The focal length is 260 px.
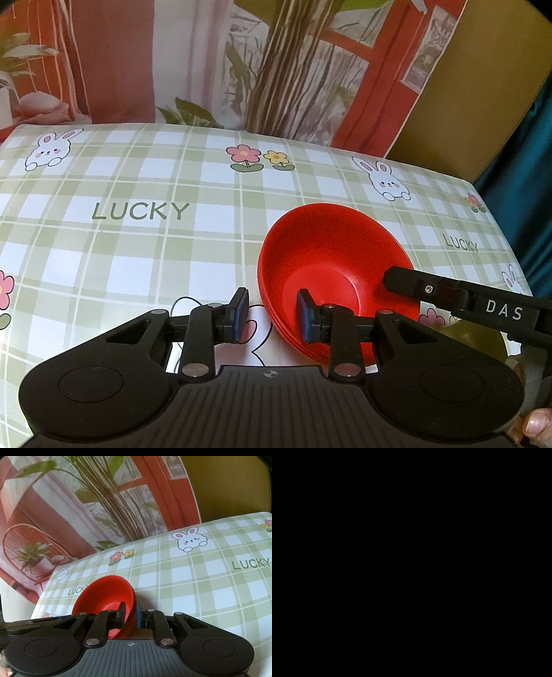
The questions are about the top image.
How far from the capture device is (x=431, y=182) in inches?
14.34

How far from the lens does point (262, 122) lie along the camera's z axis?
348mm

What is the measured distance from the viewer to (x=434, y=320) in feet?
0.663

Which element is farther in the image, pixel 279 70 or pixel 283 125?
pixel 283 125

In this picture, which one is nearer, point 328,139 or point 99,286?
point 99,286

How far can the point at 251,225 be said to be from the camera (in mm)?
220

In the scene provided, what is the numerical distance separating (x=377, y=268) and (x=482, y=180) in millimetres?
516

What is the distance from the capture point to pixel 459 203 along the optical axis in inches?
13.85

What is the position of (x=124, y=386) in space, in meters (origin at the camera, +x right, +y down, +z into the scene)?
(-0.035, 0.038, 0.047)

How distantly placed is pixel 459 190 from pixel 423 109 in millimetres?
177

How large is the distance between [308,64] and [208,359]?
32.6 centimetres

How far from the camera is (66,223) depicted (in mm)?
173

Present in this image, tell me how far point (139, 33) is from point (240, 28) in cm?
11.9

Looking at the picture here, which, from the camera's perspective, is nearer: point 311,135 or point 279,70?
point 279,70

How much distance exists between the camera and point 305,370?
0.060 m

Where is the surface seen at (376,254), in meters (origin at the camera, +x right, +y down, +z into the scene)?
(0.085, 0.019, 0.190)

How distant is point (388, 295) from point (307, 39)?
0.286 meters

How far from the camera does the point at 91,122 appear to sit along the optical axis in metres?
0.295

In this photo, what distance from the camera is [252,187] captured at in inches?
9.79

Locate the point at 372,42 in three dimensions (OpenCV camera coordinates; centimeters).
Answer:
(12.7, -23.3, 23.6)

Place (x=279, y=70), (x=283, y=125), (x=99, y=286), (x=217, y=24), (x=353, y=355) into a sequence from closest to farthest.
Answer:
(x=353, y=355), (x=99, y=286), (x=217, y=24), (x=279, y=70), (x=283, y=125)

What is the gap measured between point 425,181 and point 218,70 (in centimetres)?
35.0

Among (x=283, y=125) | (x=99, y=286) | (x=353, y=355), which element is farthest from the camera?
(x=283, y=125)
